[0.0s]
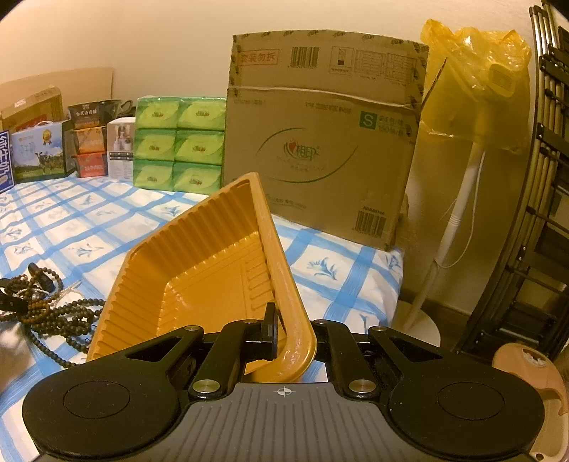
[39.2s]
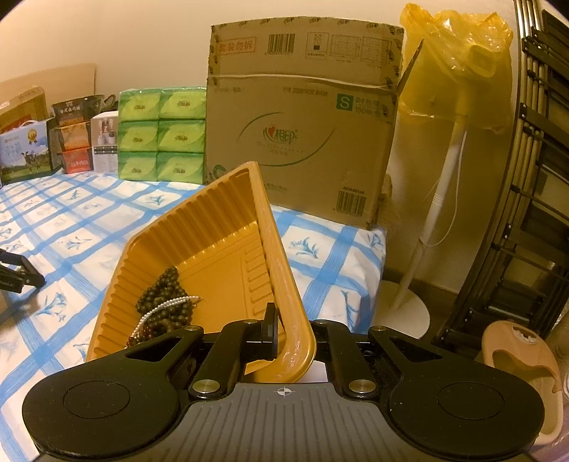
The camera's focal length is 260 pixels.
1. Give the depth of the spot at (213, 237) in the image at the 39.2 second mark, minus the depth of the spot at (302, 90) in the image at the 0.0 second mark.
-0.113m.
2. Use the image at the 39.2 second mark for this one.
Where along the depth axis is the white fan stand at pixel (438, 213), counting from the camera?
0.721m.
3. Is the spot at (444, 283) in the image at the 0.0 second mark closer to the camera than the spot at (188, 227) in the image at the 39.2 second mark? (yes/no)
No.
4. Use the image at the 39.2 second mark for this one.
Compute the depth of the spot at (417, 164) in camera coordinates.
0.845m.
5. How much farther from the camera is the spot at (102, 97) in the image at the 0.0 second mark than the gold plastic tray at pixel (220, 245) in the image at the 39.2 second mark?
1.057m.
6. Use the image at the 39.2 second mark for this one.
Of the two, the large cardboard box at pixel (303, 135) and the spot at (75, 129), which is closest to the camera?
The large cardboard box at pixel (303, 135).
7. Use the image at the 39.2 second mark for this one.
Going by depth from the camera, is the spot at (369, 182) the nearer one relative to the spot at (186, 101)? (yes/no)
Yes.
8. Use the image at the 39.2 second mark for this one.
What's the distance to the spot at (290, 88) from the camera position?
0.424m.
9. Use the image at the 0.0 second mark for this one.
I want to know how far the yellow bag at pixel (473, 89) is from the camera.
0.443m.
